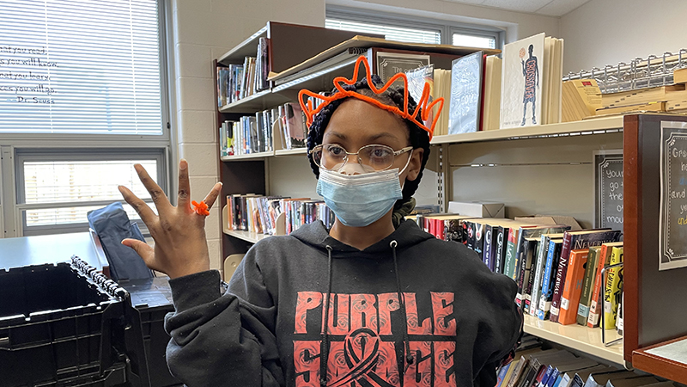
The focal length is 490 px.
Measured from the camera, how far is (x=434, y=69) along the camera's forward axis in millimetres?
1664

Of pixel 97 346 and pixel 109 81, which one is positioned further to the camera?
pixel 109 81

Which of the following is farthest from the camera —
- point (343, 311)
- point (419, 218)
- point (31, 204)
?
point (31, 204)

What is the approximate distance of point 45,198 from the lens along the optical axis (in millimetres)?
3414

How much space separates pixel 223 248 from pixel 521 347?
2483mm

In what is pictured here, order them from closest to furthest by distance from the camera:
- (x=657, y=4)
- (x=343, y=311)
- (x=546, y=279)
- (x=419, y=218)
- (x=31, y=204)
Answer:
(x=343, y=311)
(x=546, y=279)
(x=419, y=218)
(x=31, y=204)
(x=657, y=4)

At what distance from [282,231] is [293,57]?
3.27 ft

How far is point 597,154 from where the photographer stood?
145 cm

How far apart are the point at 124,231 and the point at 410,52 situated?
59.7 inches

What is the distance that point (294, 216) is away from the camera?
269 centimetres

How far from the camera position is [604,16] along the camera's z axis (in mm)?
4766

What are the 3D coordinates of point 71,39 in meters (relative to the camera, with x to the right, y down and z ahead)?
(-1.90, -1.07, 3.41)

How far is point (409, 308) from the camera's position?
3.07 ft

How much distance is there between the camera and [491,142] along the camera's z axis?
1.78 meters

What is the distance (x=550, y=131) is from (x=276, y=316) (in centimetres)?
80

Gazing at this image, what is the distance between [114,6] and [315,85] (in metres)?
2.05

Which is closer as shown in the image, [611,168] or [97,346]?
[97,346]

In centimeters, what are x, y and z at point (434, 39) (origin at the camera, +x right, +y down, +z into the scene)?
(93, -155, 495)

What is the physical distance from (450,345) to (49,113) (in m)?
3.41

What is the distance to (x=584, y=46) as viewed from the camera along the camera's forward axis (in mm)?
5008

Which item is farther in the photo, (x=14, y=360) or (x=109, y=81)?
(x=109, y=81)

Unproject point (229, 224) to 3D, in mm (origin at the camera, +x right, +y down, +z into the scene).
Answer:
(-824, 227, 3537)

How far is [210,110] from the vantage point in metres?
3.55
